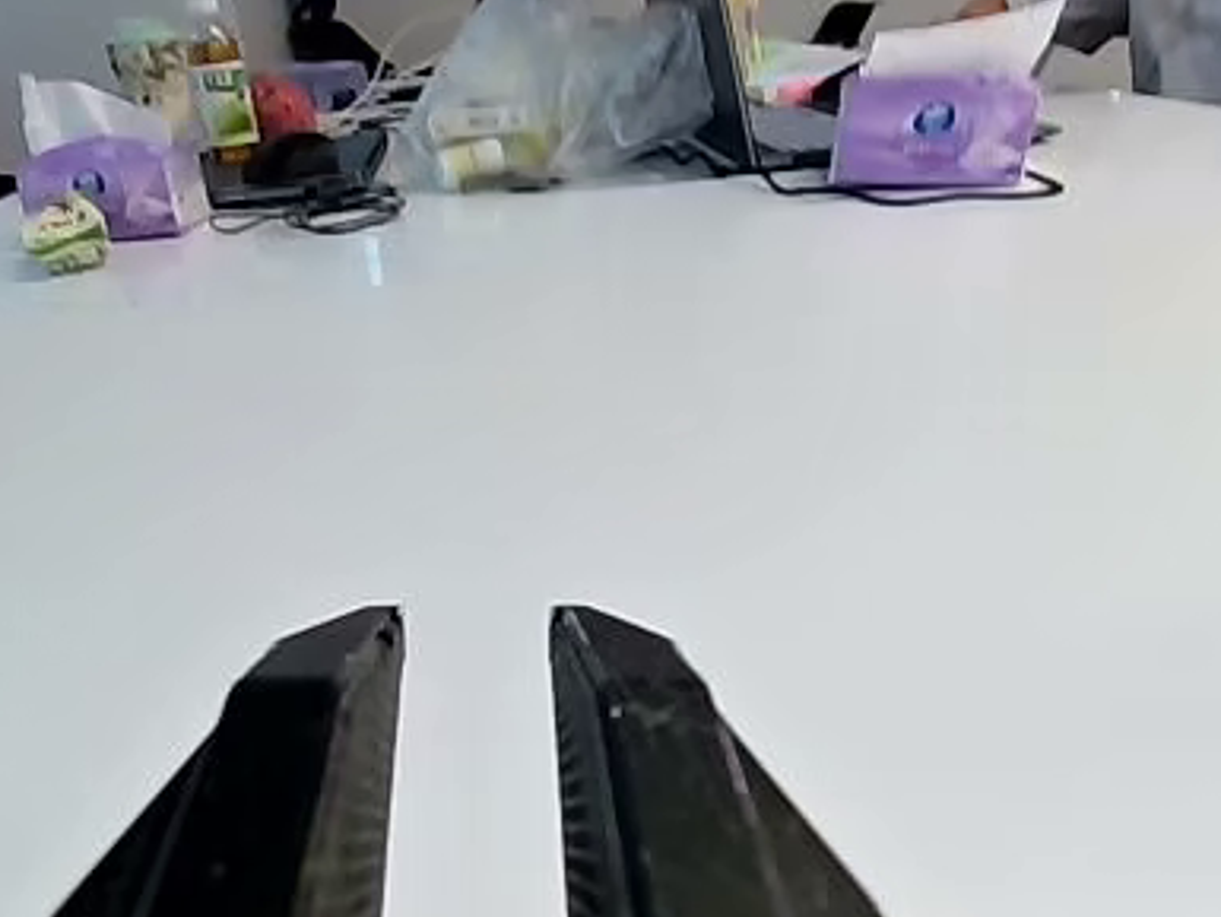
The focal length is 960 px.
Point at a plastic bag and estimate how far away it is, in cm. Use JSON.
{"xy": [550, 93], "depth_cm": 76.8}
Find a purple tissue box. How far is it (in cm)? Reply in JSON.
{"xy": [930, 128], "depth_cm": 64.4}
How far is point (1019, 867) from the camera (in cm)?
18.1
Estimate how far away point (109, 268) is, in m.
0.686
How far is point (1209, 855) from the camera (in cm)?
18.0
